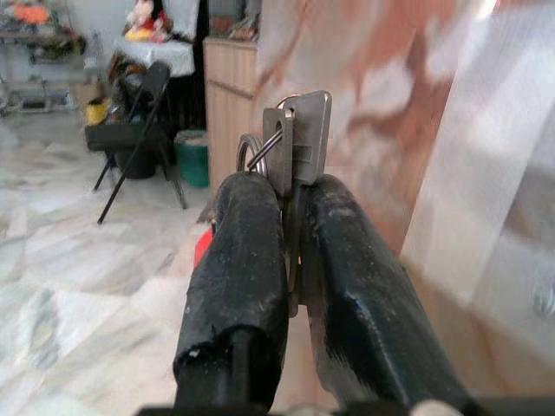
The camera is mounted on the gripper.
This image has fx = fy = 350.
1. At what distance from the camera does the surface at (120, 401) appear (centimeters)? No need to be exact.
I'd estimate 95 centimeters.
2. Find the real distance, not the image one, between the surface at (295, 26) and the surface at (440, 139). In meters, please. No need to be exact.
The distance is about 0.12 meters.
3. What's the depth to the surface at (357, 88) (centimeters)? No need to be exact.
17 centimeters or so.
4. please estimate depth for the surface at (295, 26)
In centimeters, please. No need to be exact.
20 centimeters.
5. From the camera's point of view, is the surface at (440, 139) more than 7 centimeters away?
Yes.
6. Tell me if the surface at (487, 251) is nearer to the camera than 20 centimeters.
Yes.
